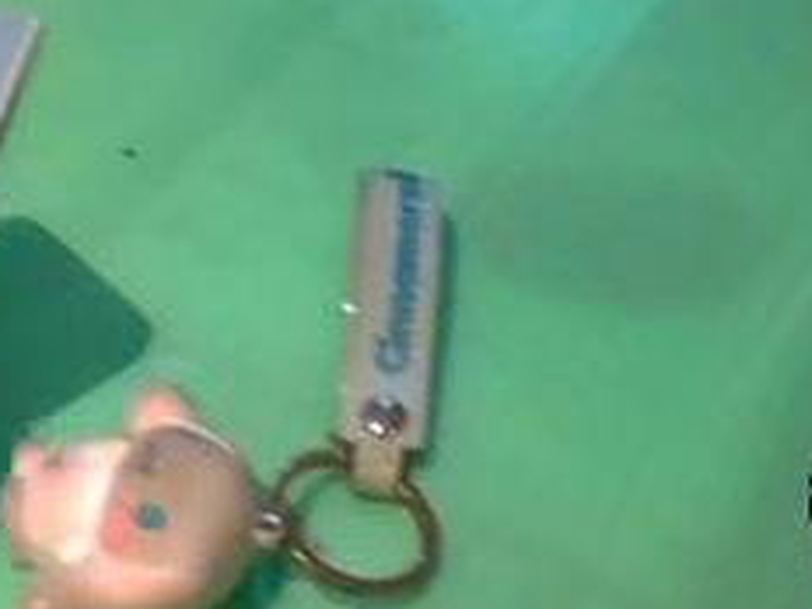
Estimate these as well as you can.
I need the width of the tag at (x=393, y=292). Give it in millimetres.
15mm.

